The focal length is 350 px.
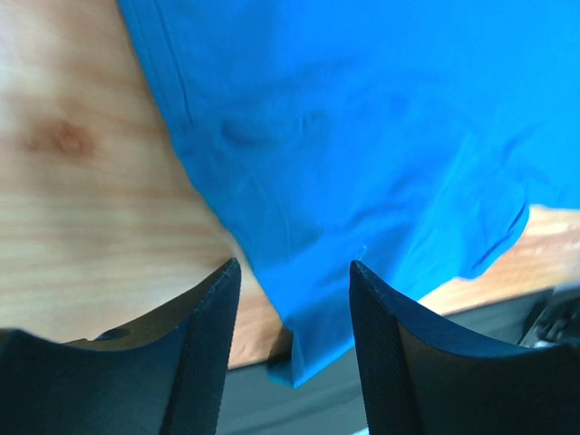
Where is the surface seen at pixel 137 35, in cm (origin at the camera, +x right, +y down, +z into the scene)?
(-4.2, -4.9, 9.3)

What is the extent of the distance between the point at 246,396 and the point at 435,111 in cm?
17.9

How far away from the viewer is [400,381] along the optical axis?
0.251 ft

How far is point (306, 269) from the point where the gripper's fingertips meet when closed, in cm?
2.3

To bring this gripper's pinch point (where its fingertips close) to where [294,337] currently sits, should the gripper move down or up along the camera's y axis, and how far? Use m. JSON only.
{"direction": "down", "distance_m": 0.044}

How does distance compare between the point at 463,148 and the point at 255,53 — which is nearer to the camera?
the point at 255,53

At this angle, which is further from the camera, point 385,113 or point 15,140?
point 385,113

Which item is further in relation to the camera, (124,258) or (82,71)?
(124,258)

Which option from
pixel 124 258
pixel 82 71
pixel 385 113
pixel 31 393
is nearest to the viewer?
pixel 31 393

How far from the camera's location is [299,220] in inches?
6.05

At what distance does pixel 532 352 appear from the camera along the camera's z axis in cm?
3.9

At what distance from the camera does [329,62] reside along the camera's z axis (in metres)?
0.124

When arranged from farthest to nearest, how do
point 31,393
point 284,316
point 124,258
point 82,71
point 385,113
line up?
point 284,316 > point 385,113 > point 124,258 > point 82,71 > point 31,393

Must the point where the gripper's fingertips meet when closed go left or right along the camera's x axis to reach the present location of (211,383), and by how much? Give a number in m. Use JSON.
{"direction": "left", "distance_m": 0.023}

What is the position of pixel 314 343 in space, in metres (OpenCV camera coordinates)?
(0.010, 0.069, 0.196)

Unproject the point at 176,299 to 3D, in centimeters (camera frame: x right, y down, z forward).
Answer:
(-3.3, 2.2, 9.8)

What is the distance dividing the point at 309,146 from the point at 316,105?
16 mm

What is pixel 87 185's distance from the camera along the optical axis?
0.106 m

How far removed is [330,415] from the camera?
260mm

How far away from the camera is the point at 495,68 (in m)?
0.166

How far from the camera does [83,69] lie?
0.091 meters

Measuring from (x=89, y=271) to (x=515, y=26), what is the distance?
0.202 meters

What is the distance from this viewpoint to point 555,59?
18.3 cm

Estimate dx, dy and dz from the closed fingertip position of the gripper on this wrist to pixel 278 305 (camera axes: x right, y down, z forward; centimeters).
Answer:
(-0.8, 2.2, 2.6)

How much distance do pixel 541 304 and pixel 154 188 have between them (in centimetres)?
41.5

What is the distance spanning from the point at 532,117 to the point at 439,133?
77 mm

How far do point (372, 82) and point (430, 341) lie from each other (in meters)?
0.104
